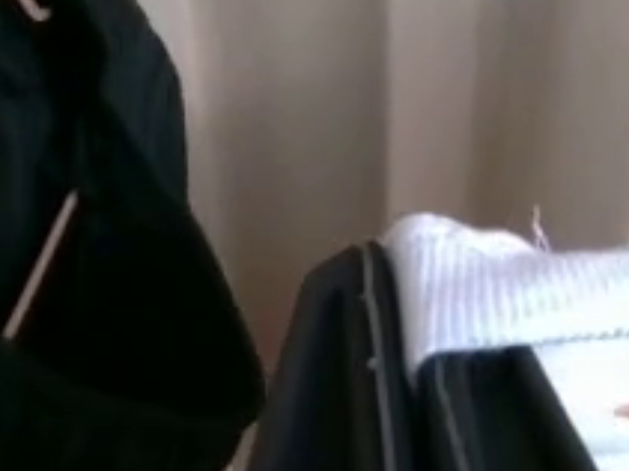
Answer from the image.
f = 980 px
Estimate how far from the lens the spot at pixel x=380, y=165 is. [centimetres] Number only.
74.4
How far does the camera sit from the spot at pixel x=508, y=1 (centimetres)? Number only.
67.6
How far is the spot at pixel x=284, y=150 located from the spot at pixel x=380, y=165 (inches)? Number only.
3.0
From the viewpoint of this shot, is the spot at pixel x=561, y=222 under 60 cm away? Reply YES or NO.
NO
